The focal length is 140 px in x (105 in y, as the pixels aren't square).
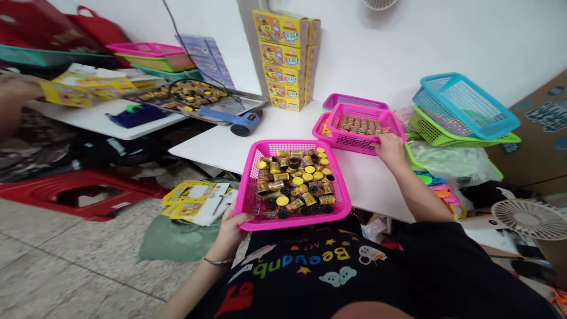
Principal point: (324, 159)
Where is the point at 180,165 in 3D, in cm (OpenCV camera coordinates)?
(-131.0, 6.7, 128.1)

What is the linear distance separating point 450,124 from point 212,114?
88.5 cm

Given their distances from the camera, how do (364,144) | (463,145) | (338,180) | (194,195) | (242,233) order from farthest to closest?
(194,195) → (463,145) → (364,144) → (338,180) → (242,233)

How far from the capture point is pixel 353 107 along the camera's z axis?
0.677m

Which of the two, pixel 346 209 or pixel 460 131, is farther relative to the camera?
pixel 460 131

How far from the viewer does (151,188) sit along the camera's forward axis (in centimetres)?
106.4

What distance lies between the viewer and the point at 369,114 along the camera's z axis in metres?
0.683

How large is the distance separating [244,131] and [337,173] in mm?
464

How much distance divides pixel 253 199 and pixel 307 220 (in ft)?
0.516

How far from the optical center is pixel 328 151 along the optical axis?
0.494 metres

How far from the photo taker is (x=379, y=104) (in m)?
0.817

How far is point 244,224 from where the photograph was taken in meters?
0.293

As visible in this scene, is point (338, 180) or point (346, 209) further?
point (338, 180)

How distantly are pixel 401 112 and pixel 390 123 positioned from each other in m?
0.107

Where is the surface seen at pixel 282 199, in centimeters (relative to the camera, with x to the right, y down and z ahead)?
(-11.2, 14.0, 37.8)

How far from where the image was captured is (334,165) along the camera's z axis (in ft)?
1.464

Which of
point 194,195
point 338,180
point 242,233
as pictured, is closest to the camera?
point 242,233

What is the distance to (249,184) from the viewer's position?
1.212ft

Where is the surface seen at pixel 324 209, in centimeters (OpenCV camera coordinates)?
(0.1, 17.7, 38.3)

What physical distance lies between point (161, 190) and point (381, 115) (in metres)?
1.659

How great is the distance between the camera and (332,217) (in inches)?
12.75

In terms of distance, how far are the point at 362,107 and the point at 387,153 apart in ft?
1.419

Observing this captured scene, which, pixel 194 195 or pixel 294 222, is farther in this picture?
pixel 194 195
